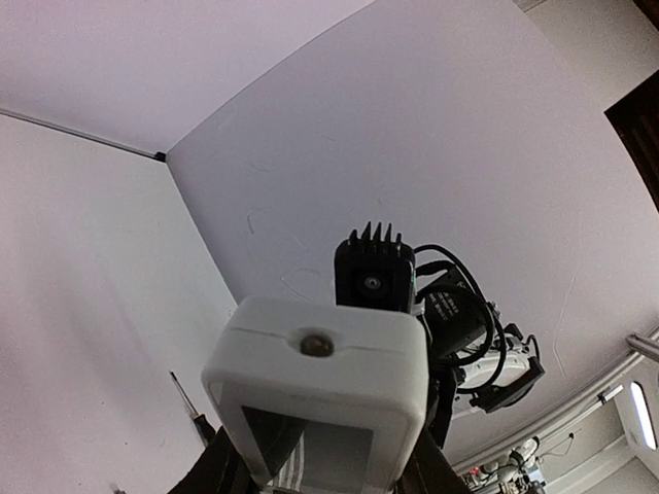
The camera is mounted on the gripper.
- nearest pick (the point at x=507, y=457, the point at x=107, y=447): the point at x=107, y=447
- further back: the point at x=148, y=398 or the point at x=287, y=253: the point at x=287, y=253
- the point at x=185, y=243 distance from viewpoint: 0.72 meters
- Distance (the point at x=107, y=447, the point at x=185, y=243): 0.48 meters
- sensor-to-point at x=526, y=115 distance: 0.65 meters
